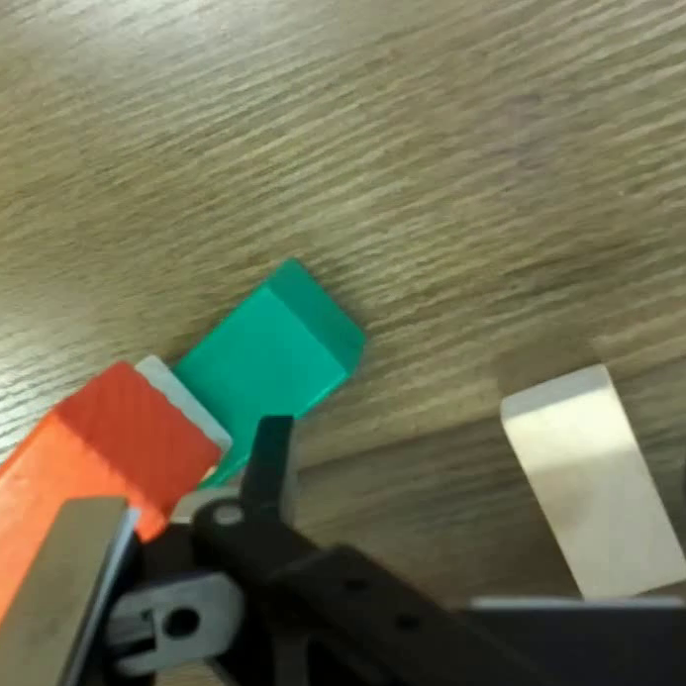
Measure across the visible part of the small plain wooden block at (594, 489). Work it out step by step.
True span ≈ 2.9 cm
Edge pixels: (542, 511), (648, 467)
Span in the image = √((648 − 542)² + (511 − 467)²) = 115 px
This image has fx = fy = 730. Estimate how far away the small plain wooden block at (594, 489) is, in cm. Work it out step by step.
Depth = focal length × true span / span in the image = 730 × 2.9 / 115 = 18.4 cm
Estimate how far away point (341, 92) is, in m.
0.175
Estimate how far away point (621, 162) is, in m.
0.173
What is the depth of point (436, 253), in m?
0.185
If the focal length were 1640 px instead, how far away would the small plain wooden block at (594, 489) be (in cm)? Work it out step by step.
Depth = focal length × true span / span in the image = 1640 × 2.9 / 115 = 41.4 cm
